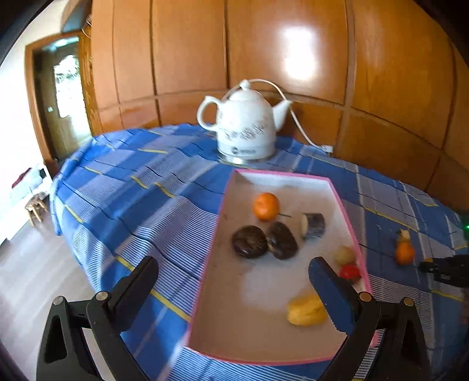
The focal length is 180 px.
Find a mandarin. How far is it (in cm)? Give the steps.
Position in the image: (265, 205)
Endpoints: (266, 192), (266, 221)
Size in the image = 221 − 192 = 29 px
Real size ≈ 4.2 cm
Distance from the camera = focal length × real size / size in the image = 180 × 4.2 / 29 = 26.1 cm
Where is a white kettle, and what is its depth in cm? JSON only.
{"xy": [244, 123], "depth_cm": 36.6}
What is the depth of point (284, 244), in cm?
19.9
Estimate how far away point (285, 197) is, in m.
0.314
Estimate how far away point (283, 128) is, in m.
0.528
